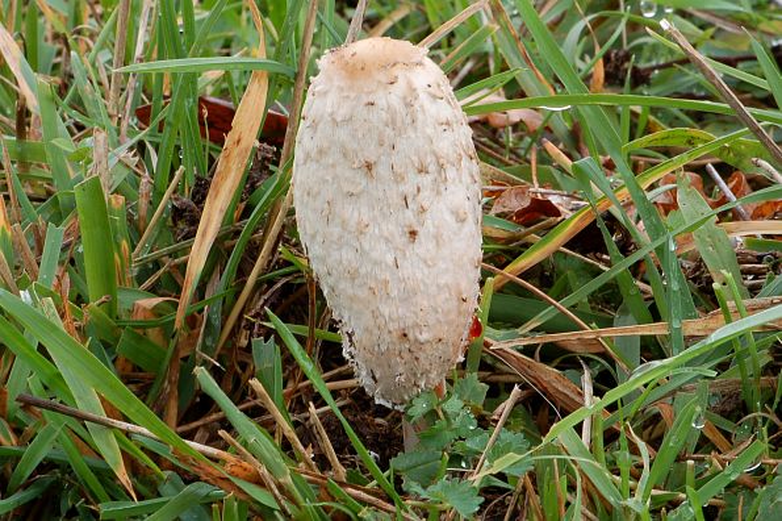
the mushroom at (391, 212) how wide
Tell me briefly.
About 46 mm, judging by the image.
